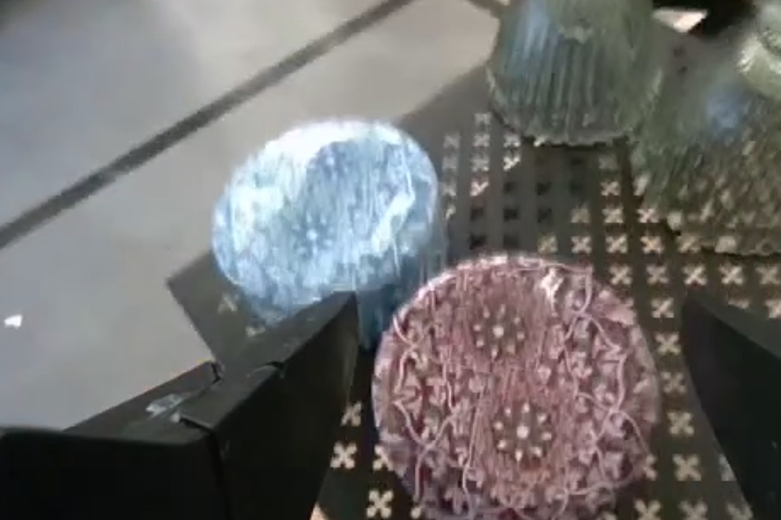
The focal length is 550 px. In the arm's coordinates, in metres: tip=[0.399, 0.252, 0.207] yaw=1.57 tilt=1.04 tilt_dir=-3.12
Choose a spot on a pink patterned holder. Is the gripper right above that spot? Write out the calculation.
Pink patterned holder: at (518, 395)
Spot straight below the gripper: (523, 347)
Error right in the image ≈ -0.001 m
Error up in the image ≈ -0.010 m
Image right, in the arm's axes = (cos(yaw), sin(yaw)) = (cos(1.57), sin(1.57)) = (0.001, 1.000)
Image up, in the arm's axes = (-sin(yaw), cos(yaw)) = (-1.000, 0.001)
Move = error right × image right + error up × image up = -0.001 × (0.001, 1.000) + (-0.010) × (-1.000, 0.001) = (0.010, -0.001) m
Goal = tip + move = (0.399, 0.252) + (0.010, -0.001) = (0.409, 0.251) m
Distance to move = √(0.010² + (-0.001)²) = 0.010 m
Lined up (within 0.02 m)? 0.010 < 0.02, so yes
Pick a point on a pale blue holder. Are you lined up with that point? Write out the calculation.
Pale blue holder: at (329, 225)
Spot straight below the gripper: (523, 347)
Error right in the image ≈ -0.045 m
Error up in the image ≈ 0.033 m
Image right, in the arm's axes = (cos(yaw), sin(yaw)) = (cos(1.57), sin(1.57)) = (0.001, 1.000)
Image up, in the arm's axes = (-sin(yaw), cos(yaw)) = (-1.000, 0.001)
Move = error right × image right + error up × image up = -0.045 × (0.001, 1.000) + 0.033 × (-1.000, 0.001) = (-0.033, -0.045) m
Goal = tip + move = (0.399, 0.252) + (-0.033, -0.045) = (0.366, 0.207) m
Distance to move = √((-0.033)² + (-0.045)²) = 0.056 m
Lined up (within 0.02 m)? 0.056 ≥ 0.02, so no
